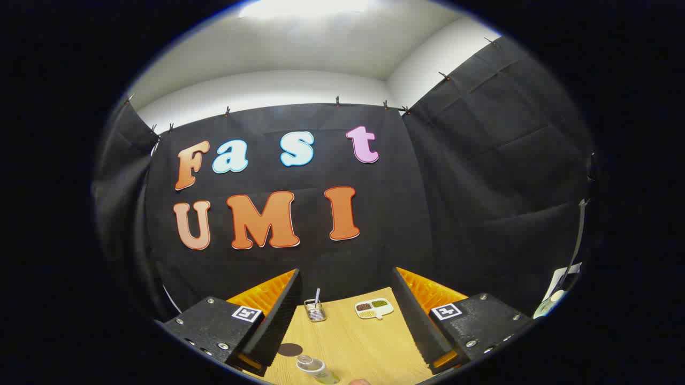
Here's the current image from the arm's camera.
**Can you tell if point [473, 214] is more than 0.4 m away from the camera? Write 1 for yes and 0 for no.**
1

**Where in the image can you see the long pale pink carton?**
I can't spot any long pale pink carton.

